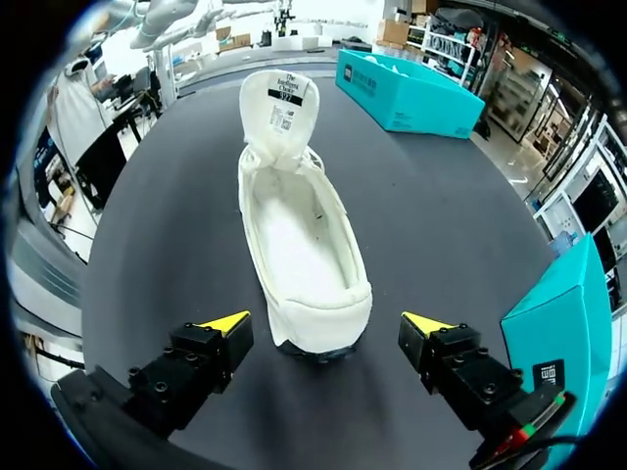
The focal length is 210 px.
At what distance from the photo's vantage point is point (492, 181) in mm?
356

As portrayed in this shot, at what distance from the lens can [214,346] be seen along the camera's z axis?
66mm

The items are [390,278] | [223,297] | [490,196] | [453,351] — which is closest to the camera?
[453,351]

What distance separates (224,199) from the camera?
0.265 m

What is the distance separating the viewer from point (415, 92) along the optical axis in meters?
0.310

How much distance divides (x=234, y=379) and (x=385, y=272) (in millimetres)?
201

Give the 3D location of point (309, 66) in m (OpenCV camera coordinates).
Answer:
(-0.103, -0.996, 0.854)

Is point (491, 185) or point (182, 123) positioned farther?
point (182, 123)

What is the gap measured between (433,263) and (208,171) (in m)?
0.373

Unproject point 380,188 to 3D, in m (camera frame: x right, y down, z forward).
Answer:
(0.080, -0.079, 0.294)

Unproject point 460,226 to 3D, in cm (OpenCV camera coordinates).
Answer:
(20.9, -2.3, 27.3)

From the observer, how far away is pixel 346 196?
282 millimetres

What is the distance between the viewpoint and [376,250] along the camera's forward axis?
241mm

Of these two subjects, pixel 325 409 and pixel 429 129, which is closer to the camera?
pixel 325 409

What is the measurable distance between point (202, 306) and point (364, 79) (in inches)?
22.34

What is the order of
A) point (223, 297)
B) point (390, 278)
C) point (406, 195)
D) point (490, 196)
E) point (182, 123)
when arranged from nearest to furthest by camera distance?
point (223, 297) < point (390, 278) < point (406, 195) < point (490, 196) < point (182, 123)

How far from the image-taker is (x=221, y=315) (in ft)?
0.613

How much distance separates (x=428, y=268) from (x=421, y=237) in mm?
45

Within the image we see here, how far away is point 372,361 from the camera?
0.579ft

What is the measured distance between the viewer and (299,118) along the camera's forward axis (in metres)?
0.154

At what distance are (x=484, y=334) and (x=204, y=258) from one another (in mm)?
368

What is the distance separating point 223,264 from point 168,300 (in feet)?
0.292

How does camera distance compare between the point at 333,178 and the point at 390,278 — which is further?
the point at 333,178
